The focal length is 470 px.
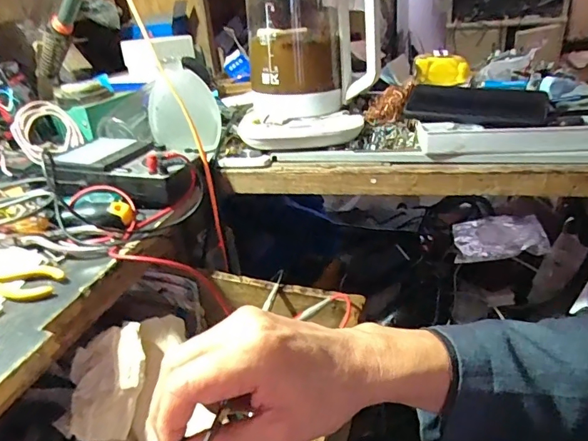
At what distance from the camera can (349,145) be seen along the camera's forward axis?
1.959ft

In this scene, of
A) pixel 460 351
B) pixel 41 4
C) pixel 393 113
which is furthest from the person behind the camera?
pixel 41 4

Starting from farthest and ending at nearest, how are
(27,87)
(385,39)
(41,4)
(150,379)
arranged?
(385,39)
(41,4)
(27,87)
(150,379)

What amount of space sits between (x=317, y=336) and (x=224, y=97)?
1.970ft

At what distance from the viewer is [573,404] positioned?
306mm

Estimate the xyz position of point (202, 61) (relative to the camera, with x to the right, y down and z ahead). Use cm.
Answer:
(-21.9, -37.9, 110.9)

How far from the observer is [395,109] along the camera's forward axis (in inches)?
23.92

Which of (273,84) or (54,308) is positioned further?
(273,84)

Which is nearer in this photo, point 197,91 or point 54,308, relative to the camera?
point 54,308

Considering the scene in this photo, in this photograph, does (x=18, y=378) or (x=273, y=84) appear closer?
(x=18, y=378)

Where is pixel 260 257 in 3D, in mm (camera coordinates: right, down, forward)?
(-66, 72, 916)

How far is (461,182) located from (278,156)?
226mm

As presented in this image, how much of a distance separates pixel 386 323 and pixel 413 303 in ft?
0.206

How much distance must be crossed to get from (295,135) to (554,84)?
0.349m

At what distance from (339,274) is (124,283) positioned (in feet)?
1.695

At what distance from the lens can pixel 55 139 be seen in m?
0.721

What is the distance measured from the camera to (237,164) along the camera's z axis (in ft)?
1.999

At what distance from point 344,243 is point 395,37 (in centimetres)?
167.5

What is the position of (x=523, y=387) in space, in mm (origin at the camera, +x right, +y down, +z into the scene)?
(149, 109, 304)

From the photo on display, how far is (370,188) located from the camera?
56.5 cm

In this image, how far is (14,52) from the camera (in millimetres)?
726

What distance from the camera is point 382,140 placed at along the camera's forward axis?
23.61 inches

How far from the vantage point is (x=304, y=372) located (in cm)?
26.3
